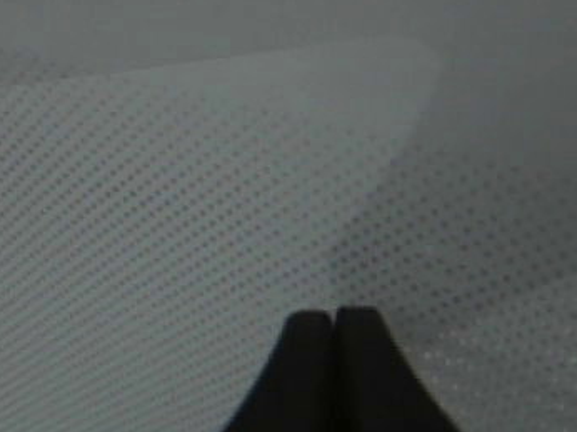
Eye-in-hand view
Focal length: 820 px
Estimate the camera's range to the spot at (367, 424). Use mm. 87 mm
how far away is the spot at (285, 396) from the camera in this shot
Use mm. 94 mm
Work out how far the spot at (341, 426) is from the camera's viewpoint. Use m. 0.100 m
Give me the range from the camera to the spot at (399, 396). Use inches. 3.6 in
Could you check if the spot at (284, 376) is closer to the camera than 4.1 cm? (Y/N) N
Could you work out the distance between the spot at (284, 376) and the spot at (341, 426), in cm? 1.0 cm
